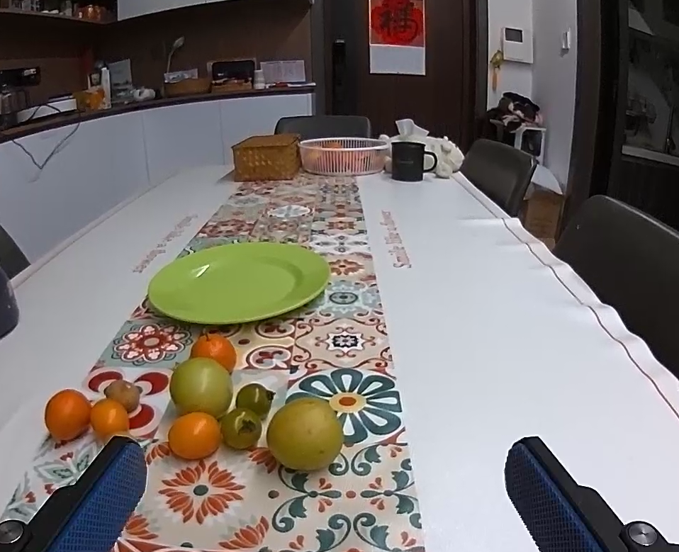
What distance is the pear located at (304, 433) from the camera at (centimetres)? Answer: Approximately 25.5cm.
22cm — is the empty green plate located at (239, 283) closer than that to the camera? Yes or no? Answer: No.
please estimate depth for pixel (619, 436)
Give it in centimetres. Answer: Estimated at 28.6cm.
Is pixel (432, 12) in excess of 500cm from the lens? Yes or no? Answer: No.
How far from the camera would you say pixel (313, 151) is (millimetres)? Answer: Estimated at 1158mm.
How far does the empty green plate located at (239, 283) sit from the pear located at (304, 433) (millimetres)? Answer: Just about 308mm.
